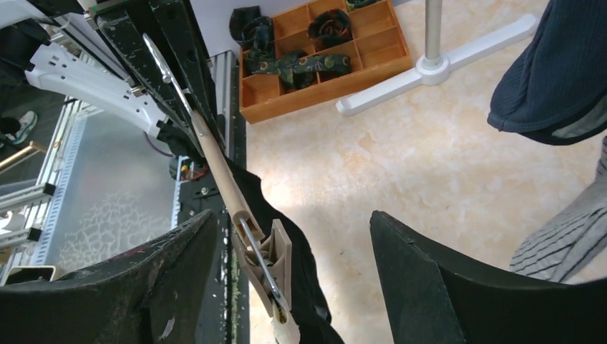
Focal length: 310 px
### Which half of the frame is the better place to drop a tool that must not touch the part of the black cloth seen at (x=550, y=89), right or left?
Left.

### Suppose the left side of the image were blacked out. Would the part of the black cloth seen at (x=550, y=89) be hidden?
No.

